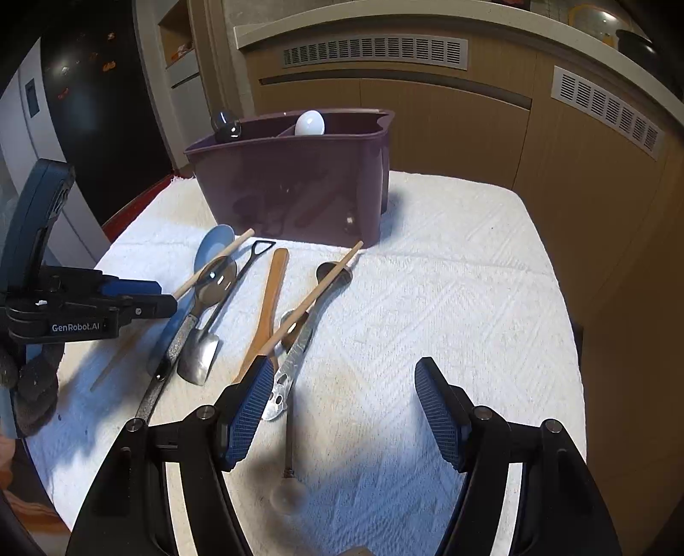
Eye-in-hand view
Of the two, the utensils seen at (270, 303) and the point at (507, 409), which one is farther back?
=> utensils seen at (270, 303)
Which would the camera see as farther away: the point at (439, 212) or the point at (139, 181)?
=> point at (139, 181)
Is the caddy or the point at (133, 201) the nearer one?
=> caddy
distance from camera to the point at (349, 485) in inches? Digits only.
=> 4.6
